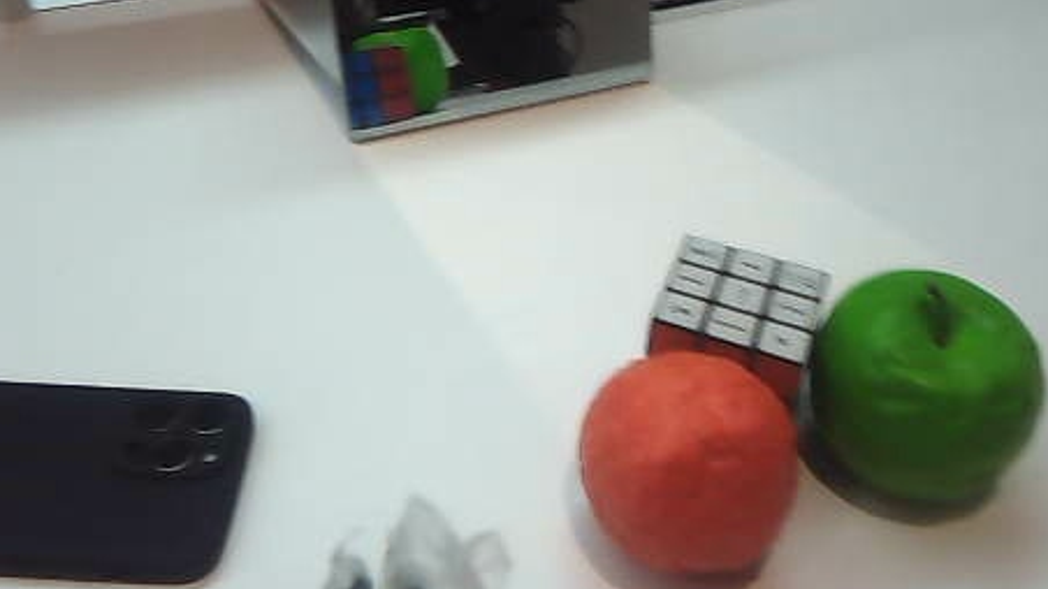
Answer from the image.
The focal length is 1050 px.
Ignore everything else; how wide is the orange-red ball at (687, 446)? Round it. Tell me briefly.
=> 7 centimeters or so.
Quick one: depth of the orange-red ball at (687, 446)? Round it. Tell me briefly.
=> The depth is 33 centimeters.
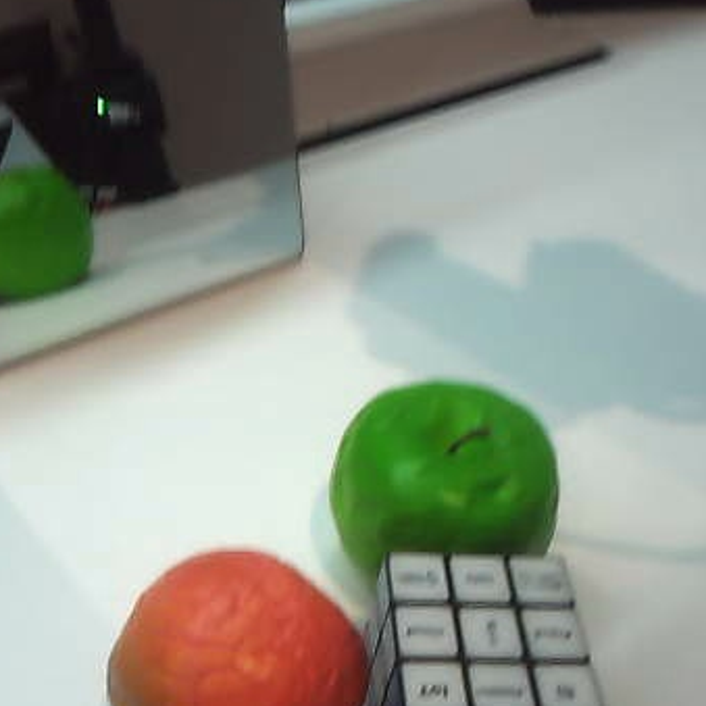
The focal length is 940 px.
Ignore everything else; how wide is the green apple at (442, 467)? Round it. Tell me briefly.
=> 7 centimeters or so.
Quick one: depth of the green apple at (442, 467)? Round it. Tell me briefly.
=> The depth is 30 centimeters.
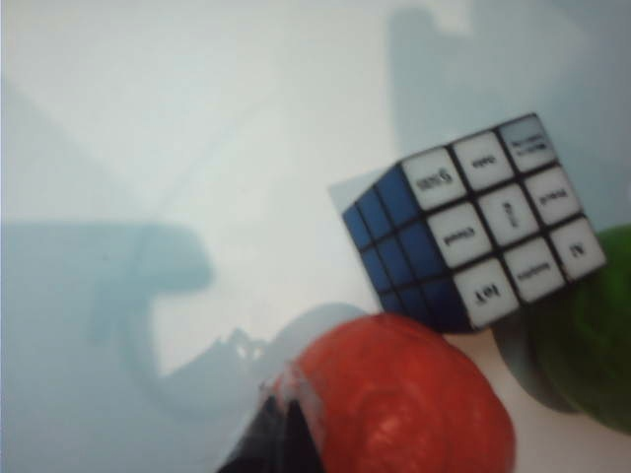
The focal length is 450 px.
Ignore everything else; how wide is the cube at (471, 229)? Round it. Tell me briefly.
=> 5 centimeters or so.
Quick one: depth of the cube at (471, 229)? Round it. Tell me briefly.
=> The depth is 13 centimeters.
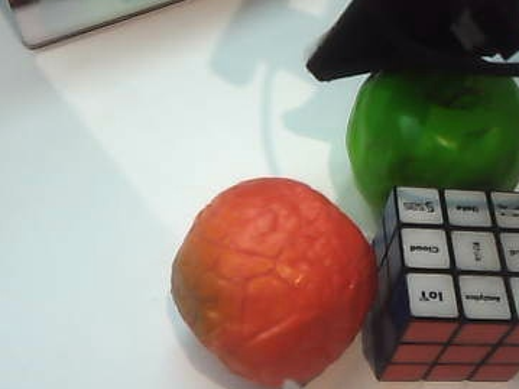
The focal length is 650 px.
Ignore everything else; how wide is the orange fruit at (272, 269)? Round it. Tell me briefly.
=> 7 centimeters or so.
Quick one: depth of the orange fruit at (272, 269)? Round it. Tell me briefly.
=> The depth is 21 centimeters.
